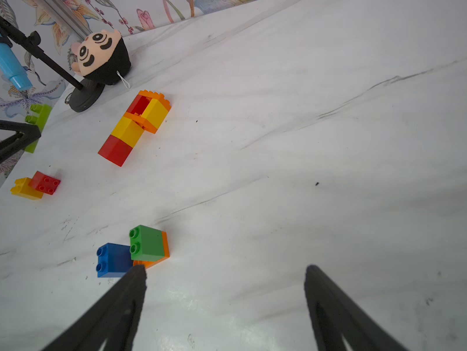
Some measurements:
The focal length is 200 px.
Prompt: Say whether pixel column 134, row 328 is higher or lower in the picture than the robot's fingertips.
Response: lower

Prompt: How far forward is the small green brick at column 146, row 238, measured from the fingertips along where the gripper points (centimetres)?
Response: 10.5

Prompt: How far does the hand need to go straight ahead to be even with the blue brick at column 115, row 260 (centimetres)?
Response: 9.9

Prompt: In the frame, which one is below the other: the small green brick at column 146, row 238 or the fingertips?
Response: the fingertips

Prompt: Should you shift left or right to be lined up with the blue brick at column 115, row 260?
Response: left

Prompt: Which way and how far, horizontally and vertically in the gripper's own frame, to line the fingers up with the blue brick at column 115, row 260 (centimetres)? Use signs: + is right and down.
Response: -13.1, 10.6

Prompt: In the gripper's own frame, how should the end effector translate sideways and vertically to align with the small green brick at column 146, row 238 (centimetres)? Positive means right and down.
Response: -9.1, 8.0

